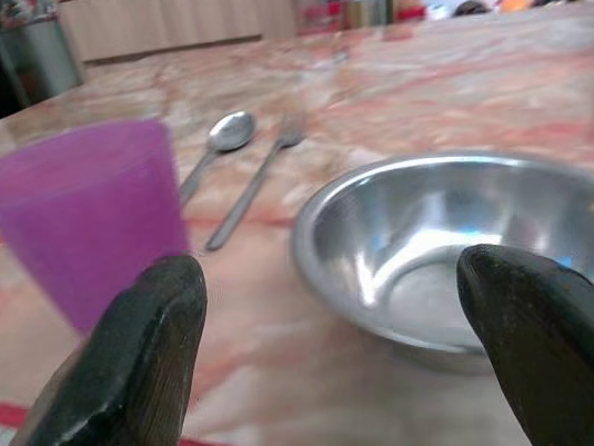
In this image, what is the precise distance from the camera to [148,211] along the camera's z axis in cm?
16.0

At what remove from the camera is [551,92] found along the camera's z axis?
384mm

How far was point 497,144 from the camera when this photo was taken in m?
0.308

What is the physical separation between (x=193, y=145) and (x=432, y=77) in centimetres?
26.7

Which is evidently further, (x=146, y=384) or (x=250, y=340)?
(x=250, y=340)

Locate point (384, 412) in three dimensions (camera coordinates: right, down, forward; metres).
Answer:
(0.028, 0.060, 0.141)

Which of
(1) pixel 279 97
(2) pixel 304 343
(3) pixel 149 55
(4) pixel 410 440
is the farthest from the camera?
(3) pixel 149 55

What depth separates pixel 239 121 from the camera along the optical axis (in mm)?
388

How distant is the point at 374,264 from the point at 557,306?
114 millimetres

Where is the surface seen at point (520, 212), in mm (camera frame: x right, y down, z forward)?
(88, -4, 177)

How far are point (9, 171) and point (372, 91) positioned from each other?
1.224 feet

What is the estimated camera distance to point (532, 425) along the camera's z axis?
7.8cm

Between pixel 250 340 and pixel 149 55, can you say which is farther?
pixel 149 55

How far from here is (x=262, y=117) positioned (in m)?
0.444

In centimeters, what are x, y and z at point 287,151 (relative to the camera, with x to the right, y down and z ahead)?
(-0.8, -5.5, 35.1)

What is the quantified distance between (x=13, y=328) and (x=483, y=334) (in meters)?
0.210

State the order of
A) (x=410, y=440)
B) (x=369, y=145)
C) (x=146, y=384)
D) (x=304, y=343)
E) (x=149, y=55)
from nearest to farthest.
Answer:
(x=146, y=384) < (x=410, y=440) < (x=304, y=343) < (x=369, y=145) < (x=149, y=55)

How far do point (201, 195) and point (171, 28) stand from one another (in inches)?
39.80

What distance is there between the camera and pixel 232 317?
190mm

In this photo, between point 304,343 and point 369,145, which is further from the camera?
point 369,145

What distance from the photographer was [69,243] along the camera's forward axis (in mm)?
139

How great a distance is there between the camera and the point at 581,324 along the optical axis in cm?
6.4

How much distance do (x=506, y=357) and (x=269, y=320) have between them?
0.371 feet
